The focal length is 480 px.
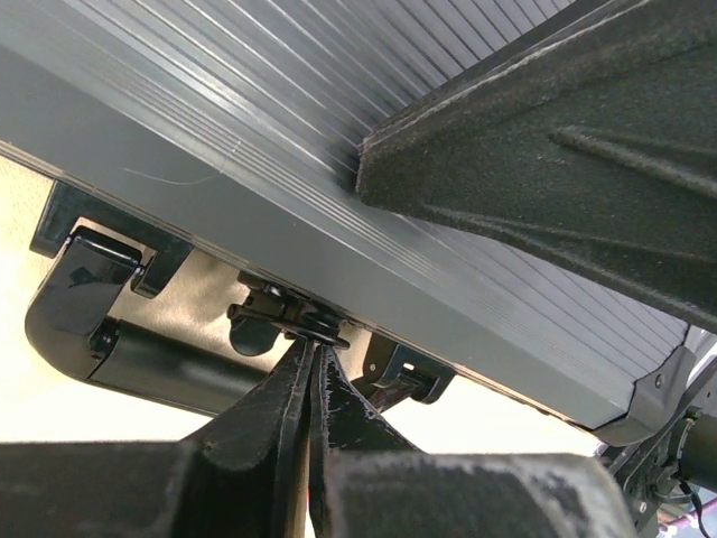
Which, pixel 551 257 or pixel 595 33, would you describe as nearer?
pixel 595 33

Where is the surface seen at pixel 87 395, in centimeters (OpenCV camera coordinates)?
(-9.7, 4.5, 16.7)

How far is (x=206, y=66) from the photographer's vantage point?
0.265ft

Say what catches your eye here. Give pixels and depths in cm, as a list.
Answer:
- small black latch [289,314]: 14.7 cm
- handle [115,342]: 15.0 cm

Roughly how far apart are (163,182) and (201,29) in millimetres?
26

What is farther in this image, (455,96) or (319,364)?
(319,364)

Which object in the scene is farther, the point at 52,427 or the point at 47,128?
the point at 52,427

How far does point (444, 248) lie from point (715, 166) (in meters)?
0.06

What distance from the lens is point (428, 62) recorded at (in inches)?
4.25

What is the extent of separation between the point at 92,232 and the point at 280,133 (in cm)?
6.6

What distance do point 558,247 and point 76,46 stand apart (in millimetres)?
87

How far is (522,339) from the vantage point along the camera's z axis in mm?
143

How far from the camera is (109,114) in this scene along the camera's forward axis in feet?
0.25

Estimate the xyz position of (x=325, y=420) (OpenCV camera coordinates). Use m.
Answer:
(-0.006, 0.027, 0.084)

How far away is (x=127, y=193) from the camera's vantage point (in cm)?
8.4

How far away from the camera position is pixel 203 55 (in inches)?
3.16

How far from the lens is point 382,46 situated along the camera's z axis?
100 millimetres

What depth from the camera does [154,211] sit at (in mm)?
88
